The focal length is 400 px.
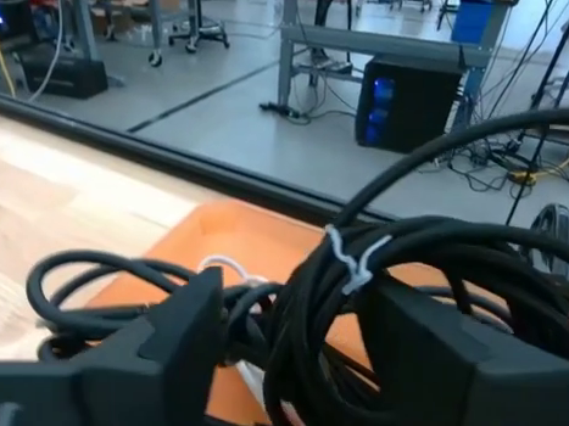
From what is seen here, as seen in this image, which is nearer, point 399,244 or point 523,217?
point 399,244

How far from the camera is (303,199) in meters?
0.320

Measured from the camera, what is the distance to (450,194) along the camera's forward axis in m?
2.139

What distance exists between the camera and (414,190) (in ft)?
7.044

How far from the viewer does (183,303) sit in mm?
77

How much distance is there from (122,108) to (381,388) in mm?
2989

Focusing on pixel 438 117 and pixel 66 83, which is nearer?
pixel 438 117

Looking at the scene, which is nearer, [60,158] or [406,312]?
[406,312]

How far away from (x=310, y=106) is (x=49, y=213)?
2797 millimetres

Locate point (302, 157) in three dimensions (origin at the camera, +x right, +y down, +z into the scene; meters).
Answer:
(0.102, -0.325, 2.328)

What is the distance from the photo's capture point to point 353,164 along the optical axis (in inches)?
90.76

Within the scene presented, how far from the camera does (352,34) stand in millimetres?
2429

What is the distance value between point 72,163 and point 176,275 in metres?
0.277

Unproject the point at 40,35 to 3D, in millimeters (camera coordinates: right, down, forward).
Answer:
(-2126, -1550, 3227)

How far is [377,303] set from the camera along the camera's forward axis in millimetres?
91

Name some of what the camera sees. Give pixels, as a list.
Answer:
- white twist tie (357, 279)
- black coil (442, 285)

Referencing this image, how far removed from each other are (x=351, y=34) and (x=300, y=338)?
2.620 metres

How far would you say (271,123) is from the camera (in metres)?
2.702
